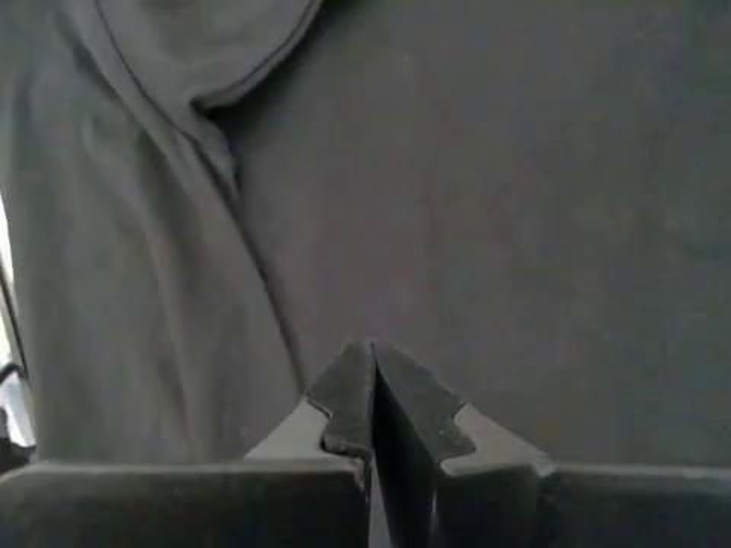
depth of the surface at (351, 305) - 18 cm.
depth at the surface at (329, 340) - 19 cm.
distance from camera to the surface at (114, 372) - 22 cm.
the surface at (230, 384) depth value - 20 cm.
